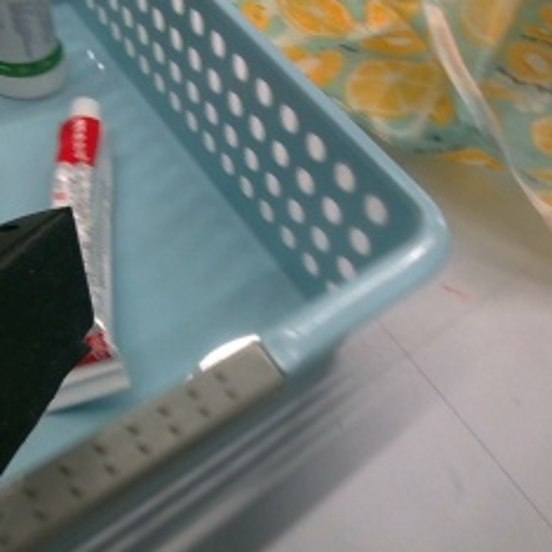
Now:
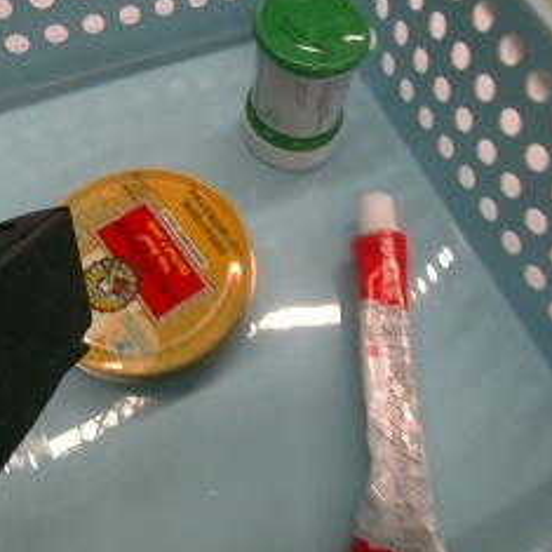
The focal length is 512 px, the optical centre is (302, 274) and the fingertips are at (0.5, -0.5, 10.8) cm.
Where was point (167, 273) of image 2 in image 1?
out of view
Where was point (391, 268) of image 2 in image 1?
[81, 139]
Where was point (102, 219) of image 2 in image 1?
out of view
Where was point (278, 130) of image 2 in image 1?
out of view
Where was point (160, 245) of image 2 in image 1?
out of view
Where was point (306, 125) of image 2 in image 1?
[15, 49]
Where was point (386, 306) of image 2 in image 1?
[74, 164]
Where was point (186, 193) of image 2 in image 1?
out of view
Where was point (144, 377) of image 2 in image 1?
out of view
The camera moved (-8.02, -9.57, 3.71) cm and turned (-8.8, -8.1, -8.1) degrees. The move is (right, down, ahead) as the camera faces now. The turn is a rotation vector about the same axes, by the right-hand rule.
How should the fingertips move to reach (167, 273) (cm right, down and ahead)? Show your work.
Same point in image 1: out of view, so can't triangulate
Depth: about 15.9 cm
Right of the camera = (x - centre x) * depth / focal length = (167 - 302) * 15.9 / 512 = -4.2 cm
Down from the camera = (y - centre y) * depth / focal length = (273 - 274) * 15.9 / 512 = 0.0 cm
Offset = (right, down, depth) - fingertips = (-4.2, 0.0, 15.9) - (0.5, -0.5, 10.8) = (-4.7, 0.5, 5.1) cm
Between the fingers? no
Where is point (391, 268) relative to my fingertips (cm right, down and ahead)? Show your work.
Same point in image 1: (81, 139)
Lens distortion: small
Without the rotation = (81, 139) rotated by (8.8, 8.1, 8.1) degrees = (179, 34)
Shift in y = 34 - 268 = -234 px
Pixels from centre = 34 - 274 = -240 px
Depth = (focal length * move down - pixels from centre * move ahead) / shift = (512 * (-9.57) - (-240) * 3.71) / (-234) = (-4899.84 - (-890.4)) / (-234) = -4009.44 / (-234) = 17.1 cm
Right of the camera = (x - centre x) * depth / focal length = (391 - 302) * 17.1 / 512 = 3.0 cm
Down from the camera = (y - centre y) * depth / focal length = (268 - 274) * 17.1 / 512 = -0.2 cm
Offset = (right, down, depth) - fingertips = (3.0, -0.2, 17.1) - (0.5, -0.5, 10.8) = (2.5, 0.3, 6.3) cm
Between the fingers? no
